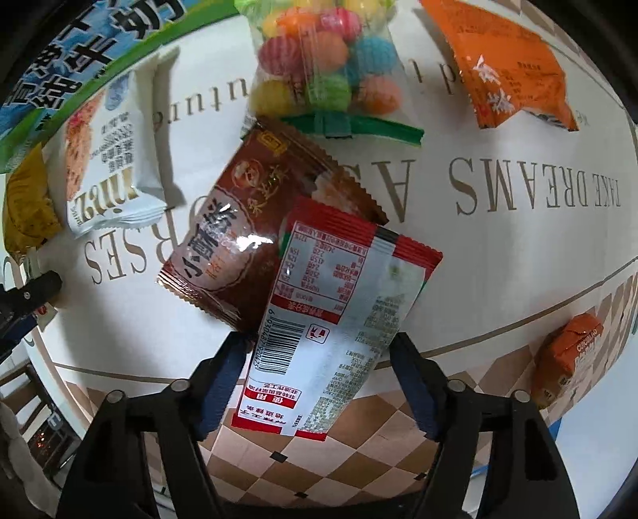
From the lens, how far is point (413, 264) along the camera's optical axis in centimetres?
8.5

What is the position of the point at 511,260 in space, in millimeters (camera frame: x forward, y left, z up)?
(111, -114, 7)

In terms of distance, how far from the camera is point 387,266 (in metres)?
0.09

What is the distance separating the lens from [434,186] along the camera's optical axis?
4.05 inches

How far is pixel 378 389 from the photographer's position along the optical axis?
0.13 m

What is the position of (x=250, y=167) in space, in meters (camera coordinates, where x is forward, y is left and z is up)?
(0.081, 0.024, 0.038)

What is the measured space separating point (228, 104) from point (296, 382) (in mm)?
135

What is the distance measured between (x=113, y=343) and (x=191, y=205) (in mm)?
128

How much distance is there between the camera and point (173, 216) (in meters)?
0.11

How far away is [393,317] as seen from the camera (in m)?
0.09

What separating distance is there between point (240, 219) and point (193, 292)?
3.7cm

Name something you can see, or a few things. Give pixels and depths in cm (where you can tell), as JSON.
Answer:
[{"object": "red-and-white packet", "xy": [339, 311], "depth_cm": 9.0}, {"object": "small orange carton", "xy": [570, 355]}, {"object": "orange packet", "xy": [510, 68]}, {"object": "brown packet", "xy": [247, 240], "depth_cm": 8.8}]

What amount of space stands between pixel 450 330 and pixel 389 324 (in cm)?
5.6

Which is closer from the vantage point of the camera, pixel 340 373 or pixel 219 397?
pixel 219 397

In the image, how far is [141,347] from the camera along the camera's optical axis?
0.13 m

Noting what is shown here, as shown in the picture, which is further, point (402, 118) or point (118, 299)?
point (118, 299)

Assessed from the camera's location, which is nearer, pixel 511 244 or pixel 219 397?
pixel 219 397

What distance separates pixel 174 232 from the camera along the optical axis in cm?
11.0
